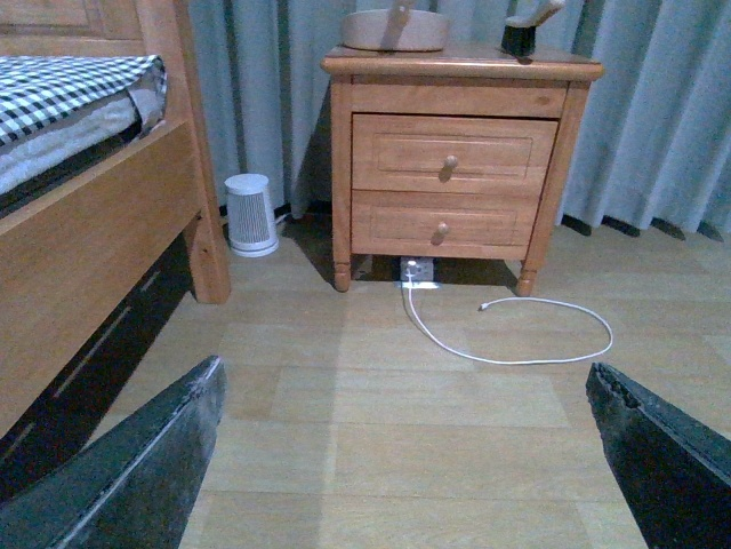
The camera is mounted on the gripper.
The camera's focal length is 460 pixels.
> In the real world, how wide is the small white ribbed appliance (cm)? Round it. Write numbers in words.
eleven centimetres
> What distance is the wooden bed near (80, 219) from the camera at (cm)? Round it. Write numbers in words.
fifty-one centimetres
> What's the 3D distance the dustpan near (520, 41) to the wooden bed (cm)? Round it. Write numbers in words.
seventy-nine centimetres
